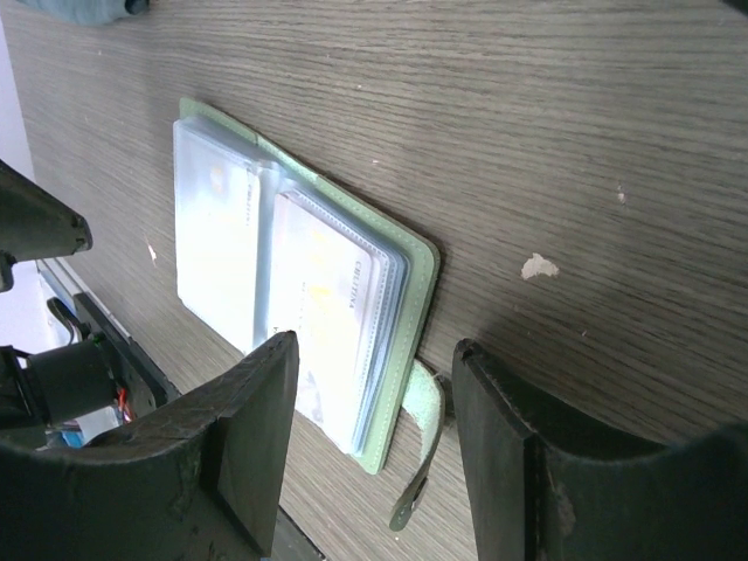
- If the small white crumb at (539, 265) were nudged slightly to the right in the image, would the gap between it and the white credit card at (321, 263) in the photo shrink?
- No.
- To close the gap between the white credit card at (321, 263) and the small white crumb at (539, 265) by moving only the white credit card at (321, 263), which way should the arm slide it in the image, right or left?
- Right.
